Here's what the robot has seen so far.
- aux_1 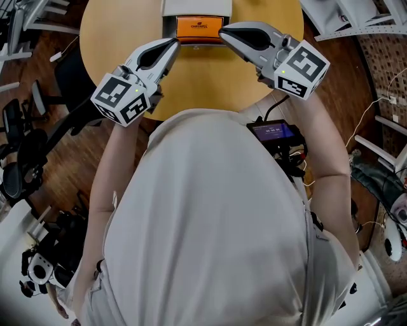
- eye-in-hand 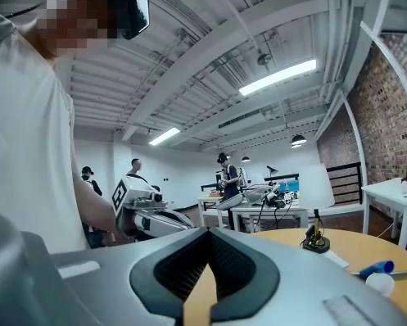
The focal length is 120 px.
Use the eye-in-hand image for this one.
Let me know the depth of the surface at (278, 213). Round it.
Roughly 3 ft
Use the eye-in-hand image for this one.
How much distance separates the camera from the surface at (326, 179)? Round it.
Roughly 1 ft
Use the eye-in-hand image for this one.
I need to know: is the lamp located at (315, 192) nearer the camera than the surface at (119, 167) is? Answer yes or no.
Yes
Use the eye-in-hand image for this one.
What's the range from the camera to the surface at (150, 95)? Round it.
Roughly 7 ft
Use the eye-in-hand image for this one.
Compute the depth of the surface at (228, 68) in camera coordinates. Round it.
Roughly 6 ft
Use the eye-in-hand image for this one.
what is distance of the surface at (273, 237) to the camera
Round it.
Roughly 2 ft
